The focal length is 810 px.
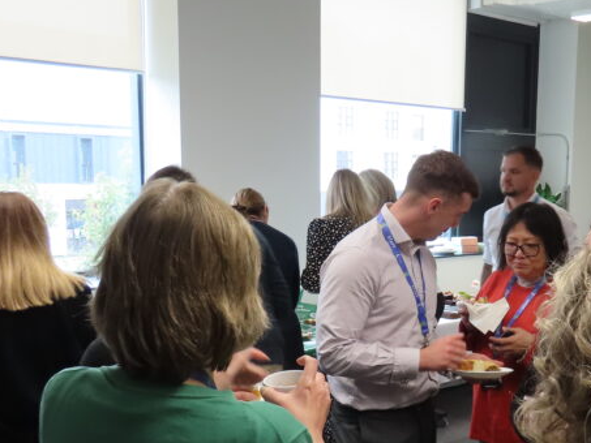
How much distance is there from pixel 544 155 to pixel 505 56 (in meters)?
0.96

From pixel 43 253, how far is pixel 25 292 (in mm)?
125

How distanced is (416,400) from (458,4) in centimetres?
523

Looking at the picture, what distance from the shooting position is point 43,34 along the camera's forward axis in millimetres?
4717

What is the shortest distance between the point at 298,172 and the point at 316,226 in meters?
0.96

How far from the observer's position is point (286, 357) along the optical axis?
3.61 m

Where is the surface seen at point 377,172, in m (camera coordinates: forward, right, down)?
(4.63, 0.47, -0.27)

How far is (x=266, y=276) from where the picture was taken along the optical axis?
12.0ft

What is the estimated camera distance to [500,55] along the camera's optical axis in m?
7.16

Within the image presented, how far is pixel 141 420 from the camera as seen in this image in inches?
41.2

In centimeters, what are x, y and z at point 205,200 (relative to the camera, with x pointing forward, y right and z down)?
(113, -12, -3)

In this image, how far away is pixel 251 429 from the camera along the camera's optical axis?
3.34 ft

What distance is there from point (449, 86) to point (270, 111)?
85.3 inches

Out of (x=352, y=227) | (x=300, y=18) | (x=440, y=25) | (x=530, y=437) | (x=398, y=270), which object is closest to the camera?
(x=530, y=437)

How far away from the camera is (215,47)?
4959 millimetres

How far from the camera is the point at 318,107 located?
5.39m

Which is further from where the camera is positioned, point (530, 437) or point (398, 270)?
point (398, 270)

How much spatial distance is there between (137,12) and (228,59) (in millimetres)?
567

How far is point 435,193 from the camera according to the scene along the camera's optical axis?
221 centimetres

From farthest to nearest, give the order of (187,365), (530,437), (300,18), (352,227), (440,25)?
(440,25), (300,18), (352,227), (187,365), (530,437)

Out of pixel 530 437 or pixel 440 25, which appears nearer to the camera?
pixel 530 437

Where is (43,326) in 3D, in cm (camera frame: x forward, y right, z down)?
(225, -65, 28)

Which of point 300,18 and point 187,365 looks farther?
point 300,18
